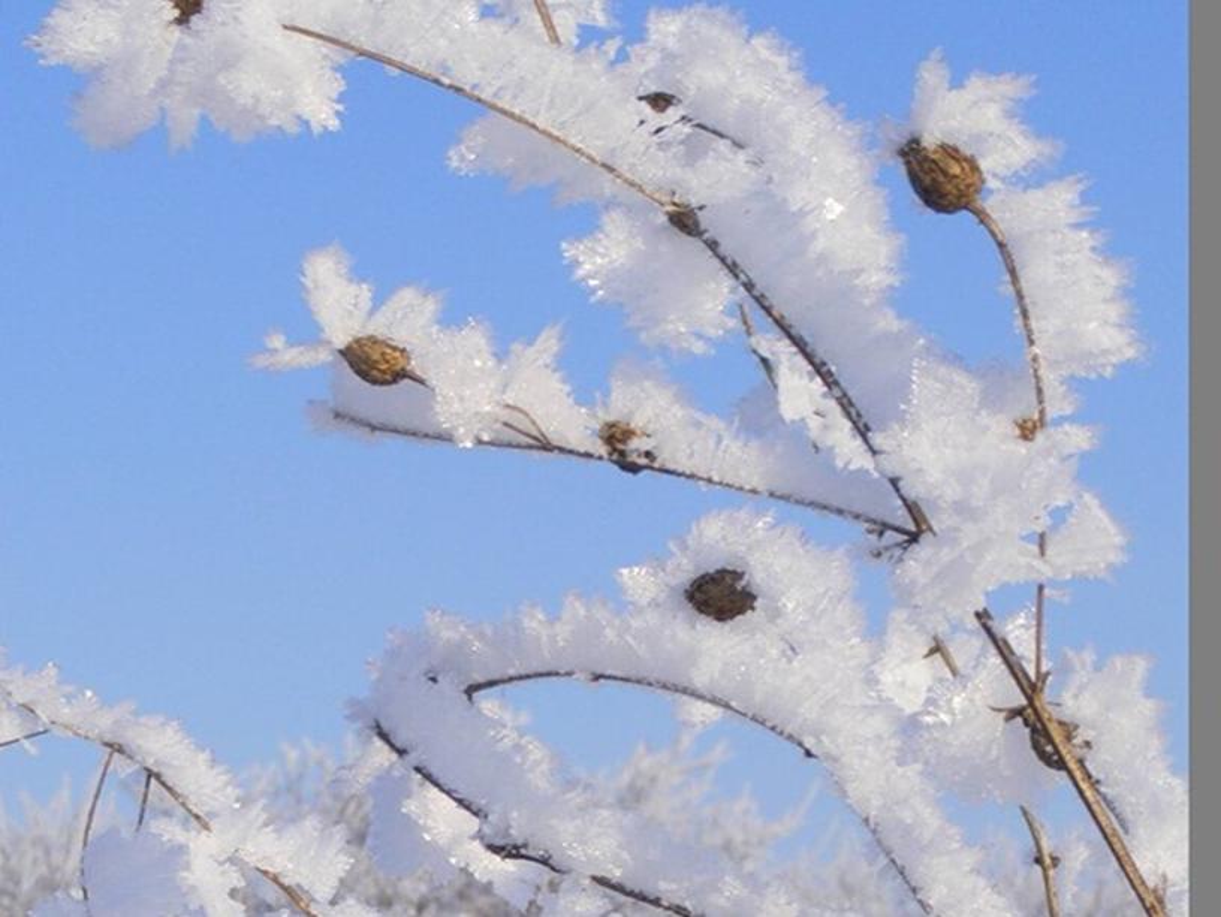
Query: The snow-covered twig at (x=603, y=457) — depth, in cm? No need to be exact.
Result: 54
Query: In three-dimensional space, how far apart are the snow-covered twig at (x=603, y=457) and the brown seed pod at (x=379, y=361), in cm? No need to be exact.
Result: 4
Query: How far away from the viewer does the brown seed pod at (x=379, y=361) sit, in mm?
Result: 539
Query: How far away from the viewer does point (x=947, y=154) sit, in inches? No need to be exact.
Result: 21
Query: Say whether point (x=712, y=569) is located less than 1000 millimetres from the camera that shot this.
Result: yes
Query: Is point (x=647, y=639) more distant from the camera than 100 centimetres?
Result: no
